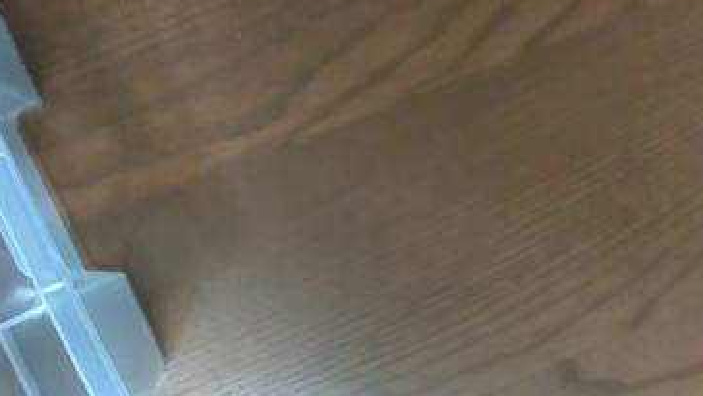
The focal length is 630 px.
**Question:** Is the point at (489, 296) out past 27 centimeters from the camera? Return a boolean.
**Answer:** True

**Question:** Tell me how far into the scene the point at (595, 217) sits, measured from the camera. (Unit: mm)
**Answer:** The camera is 368 millimeters from the point at (595, 217).

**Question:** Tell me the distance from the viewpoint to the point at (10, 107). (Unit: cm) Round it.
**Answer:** Depth: 32 centimeters.

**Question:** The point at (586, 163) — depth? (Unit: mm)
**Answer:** Roughly 369 millimeters from the viewpoint.

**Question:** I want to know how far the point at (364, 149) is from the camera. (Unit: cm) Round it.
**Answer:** Somewhere near 36 centimeters.

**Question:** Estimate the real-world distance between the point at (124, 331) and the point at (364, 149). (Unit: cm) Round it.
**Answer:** Just about 16 centimeters.

